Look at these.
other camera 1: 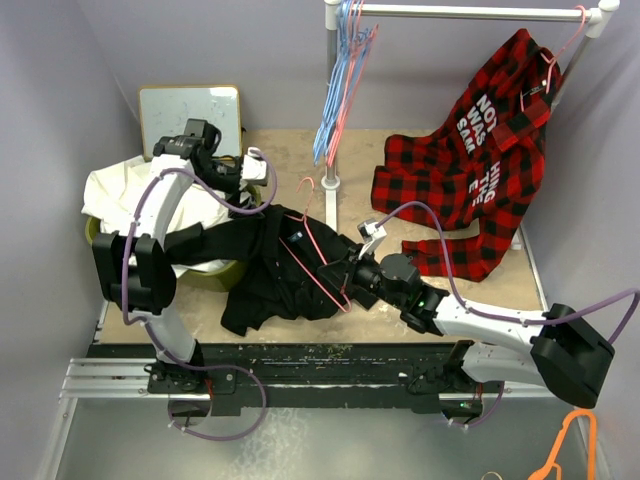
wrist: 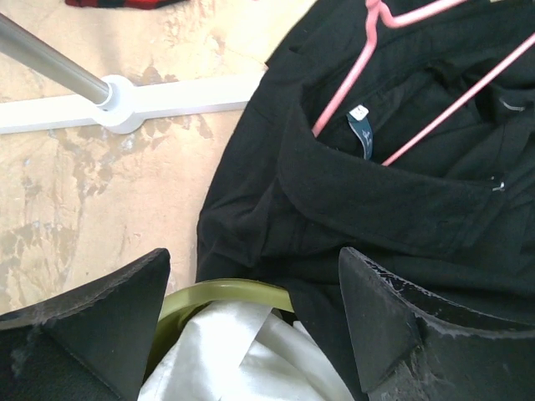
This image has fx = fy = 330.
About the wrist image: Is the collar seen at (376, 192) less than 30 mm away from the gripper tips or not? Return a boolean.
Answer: False
